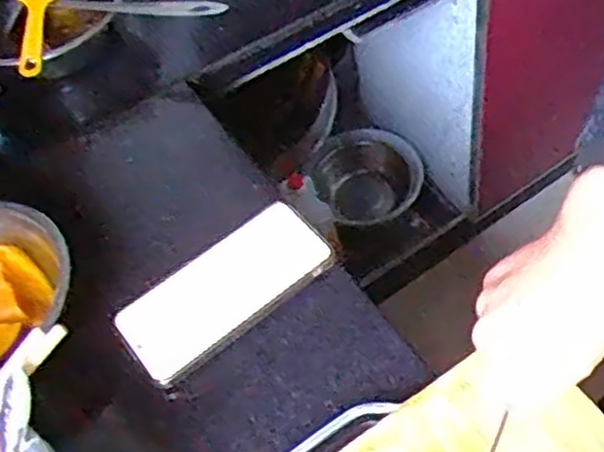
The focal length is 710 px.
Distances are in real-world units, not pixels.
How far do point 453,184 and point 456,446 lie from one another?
31.36 inches

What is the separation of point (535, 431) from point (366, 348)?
0.129 m

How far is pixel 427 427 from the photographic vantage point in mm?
450

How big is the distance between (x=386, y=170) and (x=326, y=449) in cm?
84.8

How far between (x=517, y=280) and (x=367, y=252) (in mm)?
801

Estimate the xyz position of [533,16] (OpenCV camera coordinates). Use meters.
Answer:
(0.334, -0.304, 0.987)

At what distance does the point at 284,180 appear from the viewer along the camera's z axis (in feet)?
3.549

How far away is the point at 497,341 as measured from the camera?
0.374 m

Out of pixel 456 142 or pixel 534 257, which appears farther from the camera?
pixel 456 142

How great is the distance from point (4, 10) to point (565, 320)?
565mm

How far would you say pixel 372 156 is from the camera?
1246 millimetres

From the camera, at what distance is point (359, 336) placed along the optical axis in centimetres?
51.2

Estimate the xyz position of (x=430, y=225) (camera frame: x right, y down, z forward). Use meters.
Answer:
(0.220, -0.002, 1.199)

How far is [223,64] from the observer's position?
2.269ft

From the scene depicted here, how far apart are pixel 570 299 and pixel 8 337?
1.191 feet

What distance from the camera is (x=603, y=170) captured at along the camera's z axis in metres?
0.343

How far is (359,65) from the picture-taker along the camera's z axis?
113.6 centimetres

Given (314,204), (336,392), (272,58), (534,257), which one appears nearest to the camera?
(534,257)

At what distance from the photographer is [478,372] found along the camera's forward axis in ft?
1.514

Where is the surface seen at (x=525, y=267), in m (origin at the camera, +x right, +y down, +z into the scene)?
(0.120, 0.023, 0.372)

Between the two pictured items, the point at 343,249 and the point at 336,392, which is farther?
the point at 343,249

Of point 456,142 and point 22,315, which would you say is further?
point 456,142

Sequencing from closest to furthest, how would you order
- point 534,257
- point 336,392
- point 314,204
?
point 534,257 → point 336,392 → point 314,204
